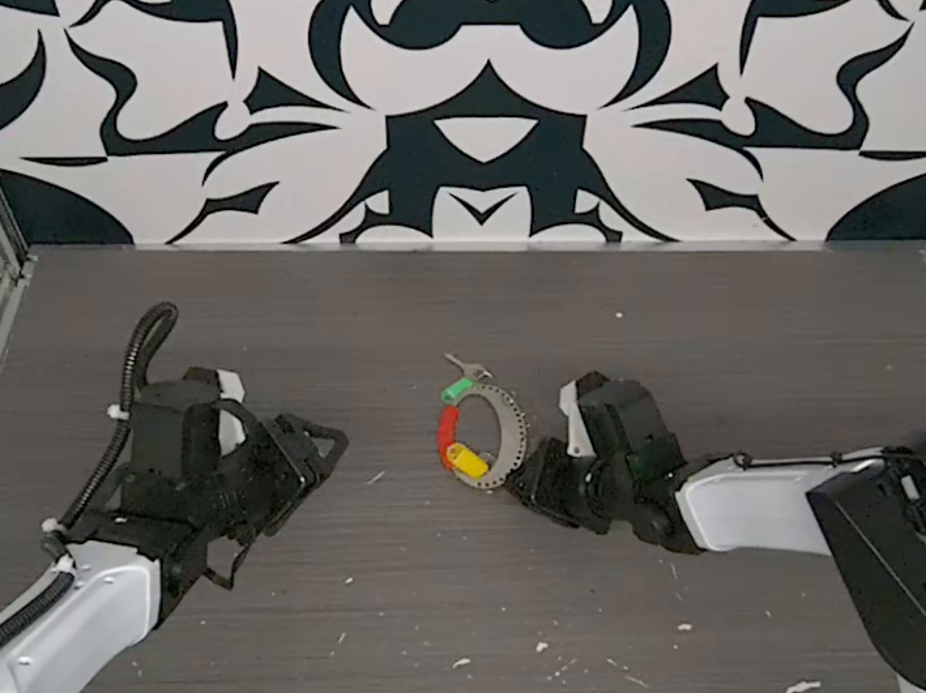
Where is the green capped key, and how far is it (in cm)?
(455, 390), 109.3 cm
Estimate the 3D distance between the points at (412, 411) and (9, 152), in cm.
56.3
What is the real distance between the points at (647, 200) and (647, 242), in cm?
6.7
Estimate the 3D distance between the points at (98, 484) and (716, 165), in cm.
82.1
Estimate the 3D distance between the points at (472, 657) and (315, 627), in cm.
14.9
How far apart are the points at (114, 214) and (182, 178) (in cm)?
11.5
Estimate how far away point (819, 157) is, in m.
1.190
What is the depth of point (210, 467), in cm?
72.3
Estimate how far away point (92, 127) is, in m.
1.143
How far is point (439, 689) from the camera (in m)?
0.885
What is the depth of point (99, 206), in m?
1.230
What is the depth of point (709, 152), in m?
1.182
